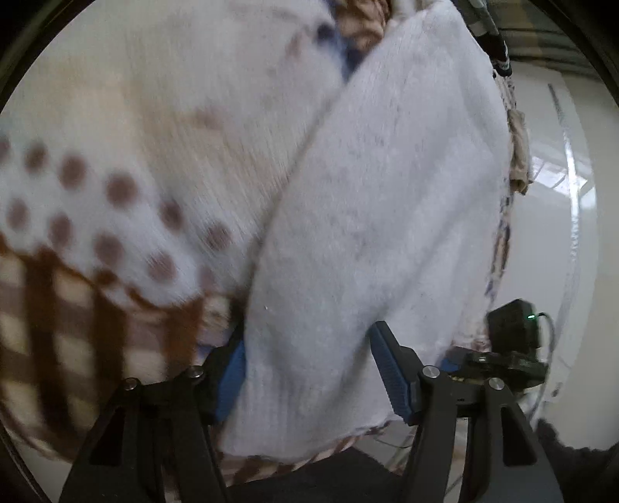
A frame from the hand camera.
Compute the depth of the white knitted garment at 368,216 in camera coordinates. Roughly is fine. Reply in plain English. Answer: Somewhere near 105mm.
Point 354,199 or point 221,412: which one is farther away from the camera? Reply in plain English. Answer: Point 354,199 is the farther one.
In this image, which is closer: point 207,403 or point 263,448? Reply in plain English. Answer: Point 207,403 is closest.
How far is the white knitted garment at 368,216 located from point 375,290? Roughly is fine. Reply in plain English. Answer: Somewhere around 40mm.
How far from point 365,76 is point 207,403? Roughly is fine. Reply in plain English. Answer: About 147mm apart.
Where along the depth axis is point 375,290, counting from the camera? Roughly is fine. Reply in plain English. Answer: Approximately 122mm.
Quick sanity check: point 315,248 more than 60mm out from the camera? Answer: Yes.
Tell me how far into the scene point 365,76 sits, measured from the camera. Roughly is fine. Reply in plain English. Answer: Looks like 81mm.
